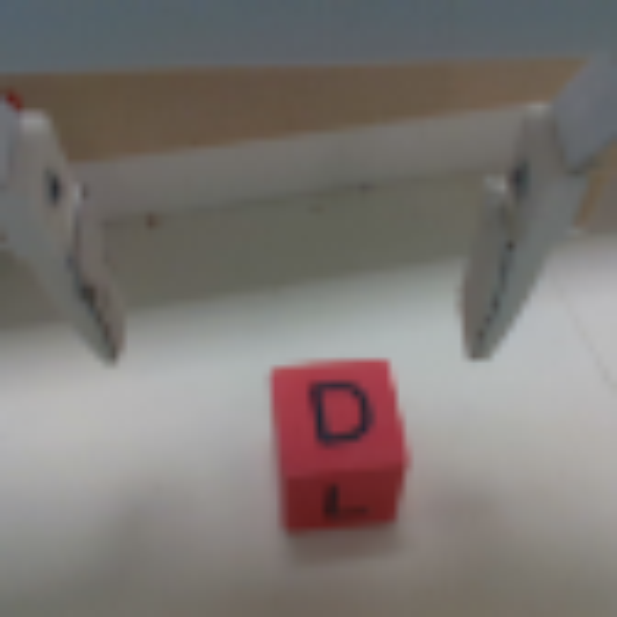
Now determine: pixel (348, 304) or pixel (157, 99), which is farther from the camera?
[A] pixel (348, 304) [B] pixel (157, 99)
A
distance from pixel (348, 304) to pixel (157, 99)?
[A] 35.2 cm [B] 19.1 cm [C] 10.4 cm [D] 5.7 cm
C
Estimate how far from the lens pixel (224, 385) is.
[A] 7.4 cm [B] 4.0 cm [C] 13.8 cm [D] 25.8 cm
D
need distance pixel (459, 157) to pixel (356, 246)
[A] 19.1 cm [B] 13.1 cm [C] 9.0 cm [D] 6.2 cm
D
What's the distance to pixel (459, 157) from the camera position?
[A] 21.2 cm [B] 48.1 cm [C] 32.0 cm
C
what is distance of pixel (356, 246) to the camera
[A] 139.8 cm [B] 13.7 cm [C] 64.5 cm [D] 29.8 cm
D
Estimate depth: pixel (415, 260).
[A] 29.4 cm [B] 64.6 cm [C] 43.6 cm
A
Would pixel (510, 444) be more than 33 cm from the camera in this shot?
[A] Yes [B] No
B
